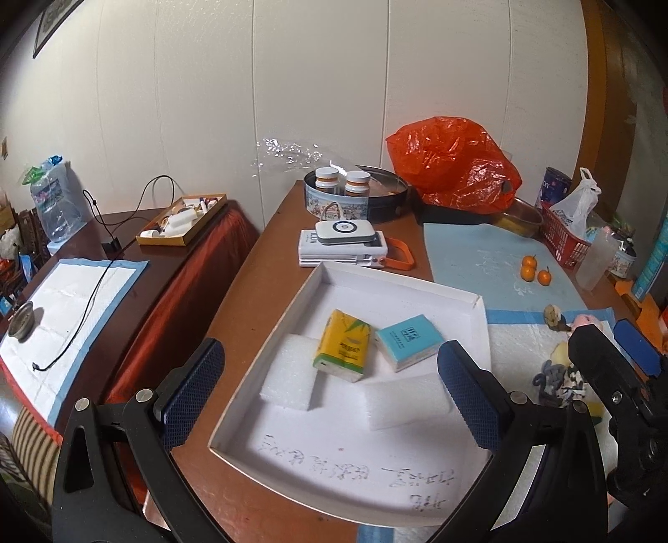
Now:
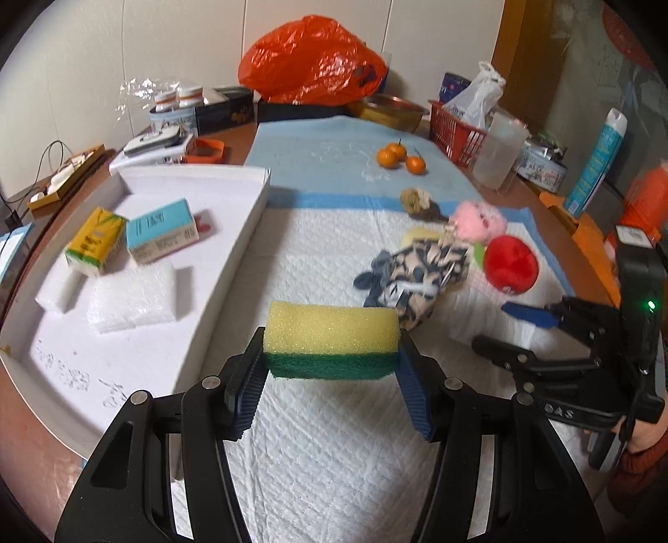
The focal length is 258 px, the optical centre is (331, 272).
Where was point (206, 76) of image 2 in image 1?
[346, 151]
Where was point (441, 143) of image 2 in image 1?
[550, 245]
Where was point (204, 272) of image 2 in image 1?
hidden
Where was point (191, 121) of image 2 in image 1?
[362, 209]
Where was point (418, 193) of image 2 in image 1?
[554, 310]
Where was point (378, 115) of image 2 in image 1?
[513, 224]
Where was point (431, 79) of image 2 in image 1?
[536, 173]
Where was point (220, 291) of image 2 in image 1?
hidden
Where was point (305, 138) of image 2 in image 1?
[463, 244]
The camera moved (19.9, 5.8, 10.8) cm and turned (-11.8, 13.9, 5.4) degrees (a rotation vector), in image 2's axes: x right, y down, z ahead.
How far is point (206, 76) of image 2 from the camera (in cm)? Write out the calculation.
Match in image 1: (346, 151)
Lens distortion: too large to triangulate
Depth by eye ≈ 50.8 cm
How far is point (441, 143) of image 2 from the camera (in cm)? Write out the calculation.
Match in image 1: (550, 245)
Lens distortion: too large to triangulate
Depth by eye ≈ 50.6 cm
